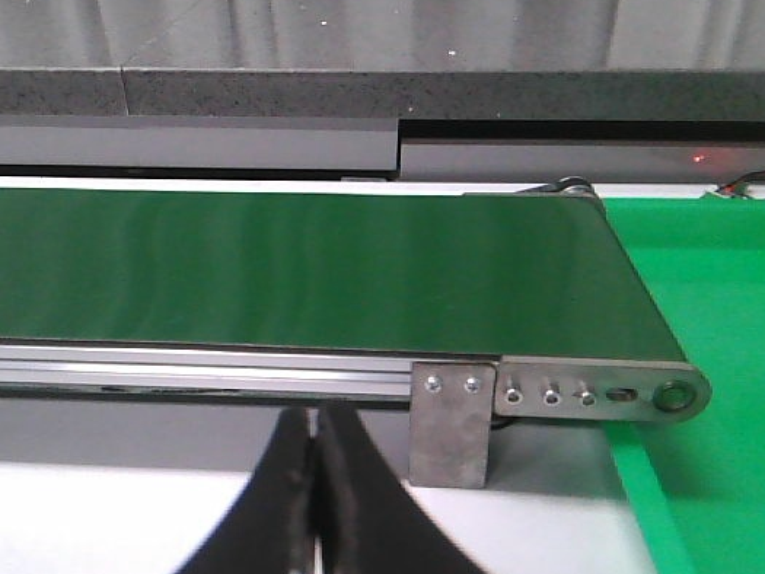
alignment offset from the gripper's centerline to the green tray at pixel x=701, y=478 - Right by 16.9 centimetres, down by 13.0 centimetres.
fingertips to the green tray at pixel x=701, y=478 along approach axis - 17.0 centimetres.
